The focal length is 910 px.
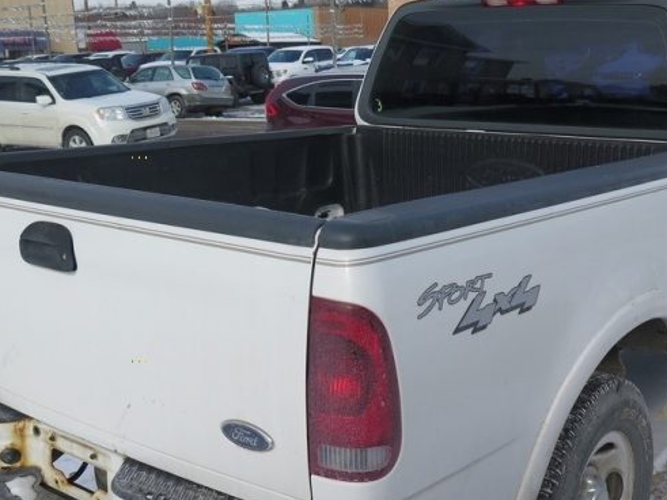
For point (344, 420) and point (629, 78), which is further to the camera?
point (629, 78)

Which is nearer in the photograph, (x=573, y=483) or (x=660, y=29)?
(x=573, y=483)

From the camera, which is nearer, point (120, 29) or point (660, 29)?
point (660, 29)

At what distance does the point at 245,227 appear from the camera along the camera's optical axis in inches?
84.3

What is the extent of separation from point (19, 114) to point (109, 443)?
17063 mm

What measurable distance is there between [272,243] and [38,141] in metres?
17.3

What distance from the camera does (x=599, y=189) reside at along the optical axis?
262cm

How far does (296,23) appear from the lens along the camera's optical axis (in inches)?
2560

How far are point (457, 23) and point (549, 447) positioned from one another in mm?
2572

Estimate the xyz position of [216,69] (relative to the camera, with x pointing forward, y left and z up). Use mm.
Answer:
(26613, 3299, 5118)

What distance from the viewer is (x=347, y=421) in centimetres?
206

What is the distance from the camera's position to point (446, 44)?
456 centimetres

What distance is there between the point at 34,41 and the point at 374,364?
56111 mm

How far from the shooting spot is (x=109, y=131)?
56.5 feet

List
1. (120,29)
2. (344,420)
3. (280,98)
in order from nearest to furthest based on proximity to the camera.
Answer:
(344,420) < (280,98) < (120,29)

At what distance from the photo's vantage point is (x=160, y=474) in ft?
8.11

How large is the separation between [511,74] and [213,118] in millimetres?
21729

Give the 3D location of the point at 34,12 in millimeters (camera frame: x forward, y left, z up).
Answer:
(67287, 21046, 16728)

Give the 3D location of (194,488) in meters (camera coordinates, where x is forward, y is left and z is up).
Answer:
(2.39, 0.36, -0.62)

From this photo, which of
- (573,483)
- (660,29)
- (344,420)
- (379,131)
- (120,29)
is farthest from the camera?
(120,29)

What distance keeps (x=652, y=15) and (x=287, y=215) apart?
7.77 feet

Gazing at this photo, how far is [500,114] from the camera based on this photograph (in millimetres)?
4345

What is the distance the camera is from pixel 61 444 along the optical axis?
2765 millimetres
